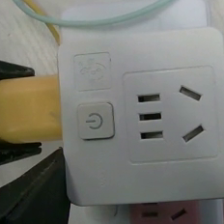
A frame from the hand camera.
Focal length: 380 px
What's the distance to the pink outlet at (172, 215) from the camera position? (Unit: inches)
Answer: 7.2
Estimate depth: point (37, 11). (Unit: inches)
Answer: 9.3
In this picture, how far from the camera is the white cube adapter at (148, 108)? (Unit: inches)
Answer: 5.1
Which is farther from the spot the photo was taken from, point (135, 17) or point (221, 159)?
Answer: point (135, 17)
Tell which is farther away: point (26, 92) or point (151, 182).
Answer: point (26, 92)
Report the depth difference of point (28, 52) with respect to point (99, 107). (Unit: inches)
Answer: 4.1
How distant is the pink outlet at (172, 215) from the white cube adapter at (148, 108)? (Unit: inches)
Answer: 3.0
Please determine how far apart point (28, 52) and point (135, 17) are. (Unit: inches)
Answer: 3.0
